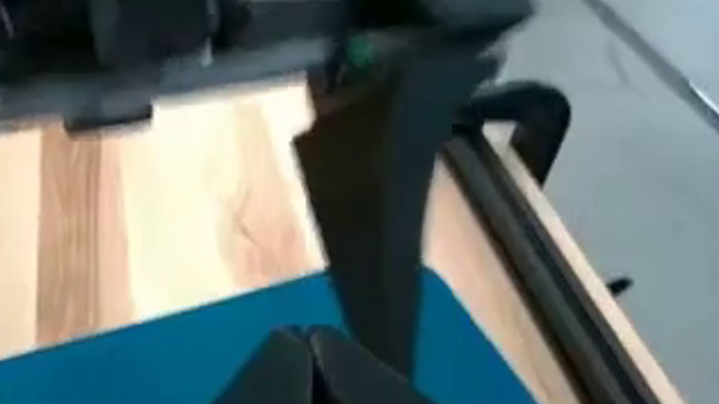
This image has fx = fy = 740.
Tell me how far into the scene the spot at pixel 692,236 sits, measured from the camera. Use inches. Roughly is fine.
68 inches
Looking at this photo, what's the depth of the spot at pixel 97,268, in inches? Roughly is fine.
13 inches
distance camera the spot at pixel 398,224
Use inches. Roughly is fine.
6 inches
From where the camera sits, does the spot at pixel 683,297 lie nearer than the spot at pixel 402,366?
no
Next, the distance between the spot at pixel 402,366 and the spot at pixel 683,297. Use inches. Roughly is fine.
61 inches
